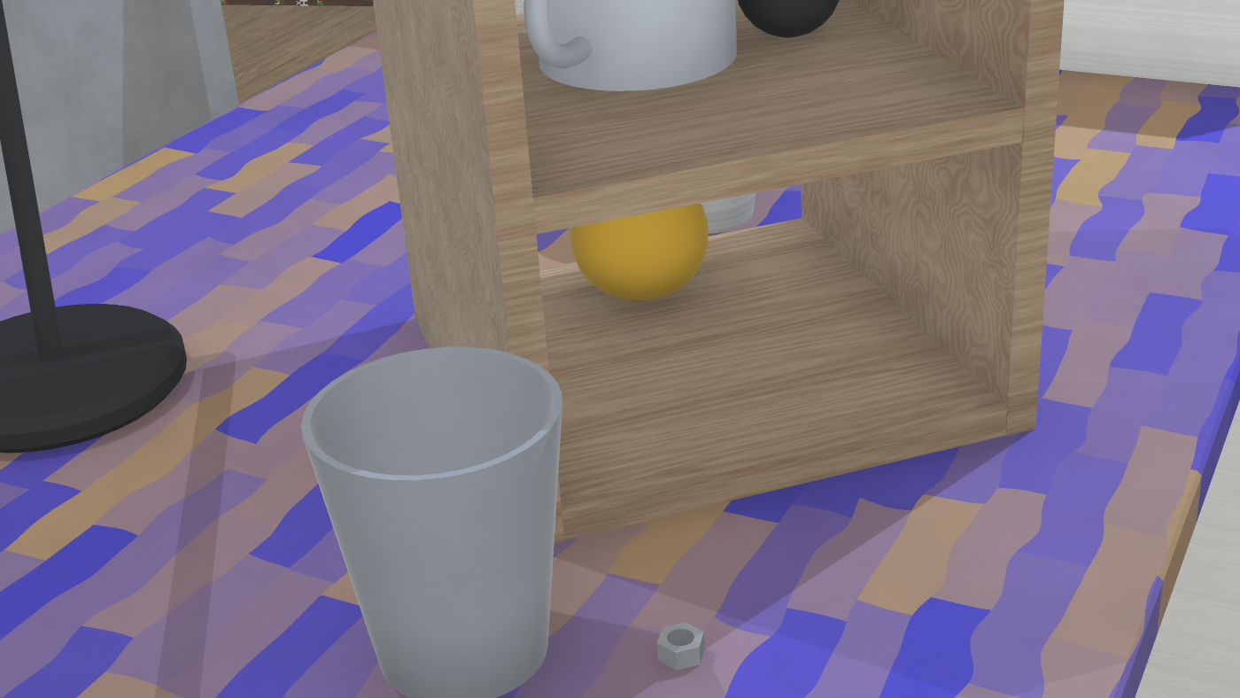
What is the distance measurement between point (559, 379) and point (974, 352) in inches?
7.57

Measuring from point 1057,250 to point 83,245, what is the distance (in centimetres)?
56.2

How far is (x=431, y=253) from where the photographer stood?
0.793 meters

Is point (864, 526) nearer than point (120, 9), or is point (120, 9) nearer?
point (864, 526)

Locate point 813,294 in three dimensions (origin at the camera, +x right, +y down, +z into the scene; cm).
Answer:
(9.8, -2.8, 85.6)

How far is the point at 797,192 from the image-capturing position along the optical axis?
3.306 ft

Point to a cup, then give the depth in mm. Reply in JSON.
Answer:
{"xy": [450, 532], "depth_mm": 568}

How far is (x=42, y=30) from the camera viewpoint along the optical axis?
1.327 meters

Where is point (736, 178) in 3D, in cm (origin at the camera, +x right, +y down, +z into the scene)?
(4.5, -6.6, 65.4)

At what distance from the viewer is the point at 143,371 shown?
82.0cm

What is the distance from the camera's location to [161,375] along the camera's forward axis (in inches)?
32.35

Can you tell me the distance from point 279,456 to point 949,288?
12.55 inches

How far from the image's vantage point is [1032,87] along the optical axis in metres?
0.678

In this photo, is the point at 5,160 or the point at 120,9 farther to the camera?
the point at 120,9

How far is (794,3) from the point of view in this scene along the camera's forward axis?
74.8cm

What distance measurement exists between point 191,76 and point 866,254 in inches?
32.63

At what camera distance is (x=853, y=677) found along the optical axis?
0.617m

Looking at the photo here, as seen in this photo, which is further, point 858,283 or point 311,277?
point 311,277
